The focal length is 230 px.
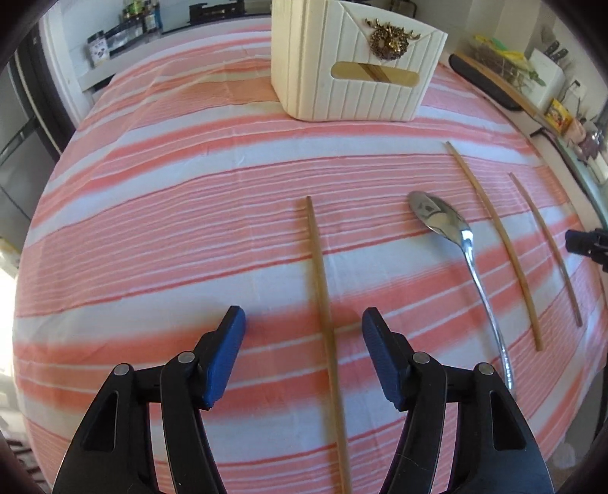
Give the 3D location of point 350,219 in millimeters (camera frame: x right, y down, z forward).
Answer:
(32, -21, 151)

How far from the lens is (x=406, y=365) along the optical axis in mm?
71

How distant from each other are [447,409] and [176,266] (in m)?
0.189

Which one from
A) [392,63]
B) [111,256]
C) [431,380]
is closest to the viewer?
[431,380]

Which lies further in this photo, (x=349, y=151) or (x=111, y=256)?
(x=349, y=151)

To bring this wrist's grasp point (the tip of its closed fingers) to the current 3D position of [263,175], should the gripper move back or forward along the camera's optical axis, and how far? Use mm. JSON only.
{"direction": "forward", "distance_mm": 33}

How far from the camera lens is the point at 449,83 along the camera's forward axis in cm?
33.6

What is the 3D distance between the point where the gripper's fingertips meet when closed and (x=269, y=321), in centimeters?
2.0

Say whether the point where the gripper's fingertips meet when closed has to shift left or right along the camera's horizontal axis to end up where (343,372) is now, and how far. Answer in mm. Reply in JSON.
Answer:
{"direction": "right", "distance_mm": 22}

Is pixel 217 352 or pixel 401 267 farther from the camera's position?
pixel 401 267

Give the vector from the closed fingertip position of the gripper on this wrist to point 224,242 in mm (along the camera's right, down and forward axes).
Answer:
(-47, -40, 8)

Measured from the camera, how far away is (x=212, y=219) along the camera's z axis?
145 millimetres

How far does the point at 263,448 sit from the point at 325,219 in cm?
14.1

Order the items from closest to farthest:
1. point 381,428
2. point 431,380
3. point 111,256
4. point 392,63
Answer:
point 431,380, point 381,428, point 111,256, point 392,63

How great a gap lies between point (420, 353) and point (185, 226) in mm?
150

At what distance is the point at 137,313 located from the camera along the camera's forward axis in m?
0.113

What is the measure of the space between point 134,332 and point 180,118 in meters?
0.211

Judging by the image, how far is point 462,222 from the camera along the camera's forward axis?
14.5 centimetres

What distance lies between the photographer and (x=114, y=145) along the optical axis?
0.178 meters

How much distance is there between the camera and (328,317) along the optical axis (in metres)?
0.123

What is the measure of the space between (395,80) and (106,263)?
0.948ft

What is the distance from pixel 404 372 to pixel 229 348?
0.228 feet

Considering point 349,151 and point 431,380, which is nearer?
point 431,380

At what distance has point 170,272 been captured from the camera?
12.7 cm

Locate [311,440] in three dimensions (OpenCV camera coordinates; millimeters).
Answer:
(5, 97, 91)

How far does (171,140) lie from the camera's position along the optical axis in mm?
179

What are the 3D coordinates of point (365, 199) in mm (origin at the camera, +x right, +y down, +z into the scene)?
(45, -37, 160)
